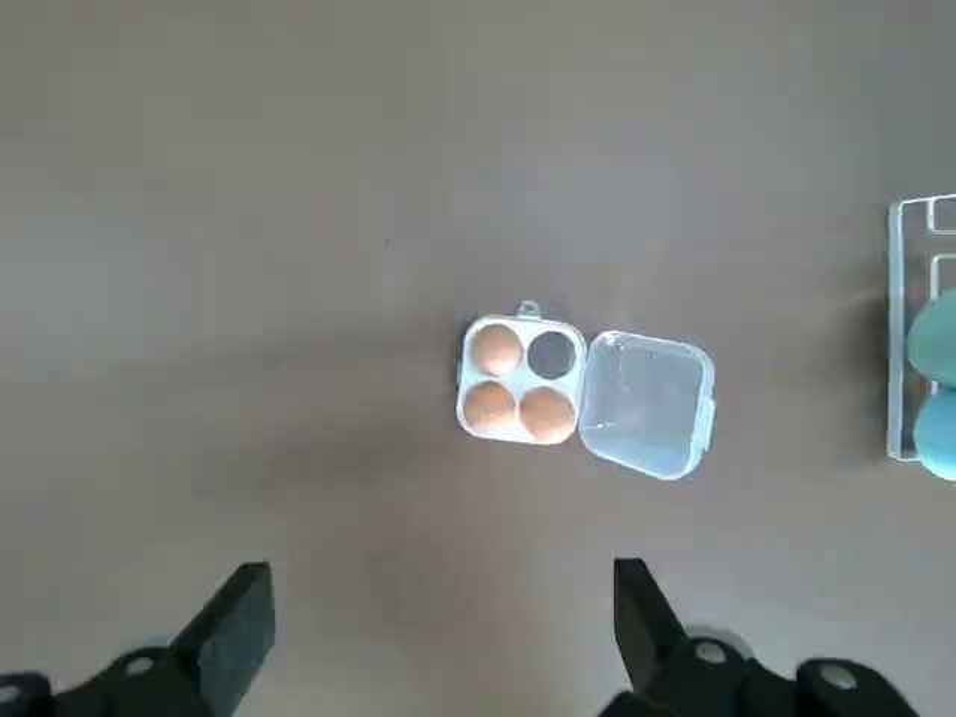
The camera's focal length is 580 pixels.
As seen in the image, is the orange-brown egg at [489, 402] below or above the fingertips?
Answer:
The orange-brown egg at [489, 402] appears above the fingertips in the image.
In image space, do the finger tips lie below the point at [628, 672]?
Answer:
No.
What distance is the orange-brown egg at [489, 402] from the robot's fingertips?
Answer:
About 313 millimetres from the orange-brown egg at [489, 402].
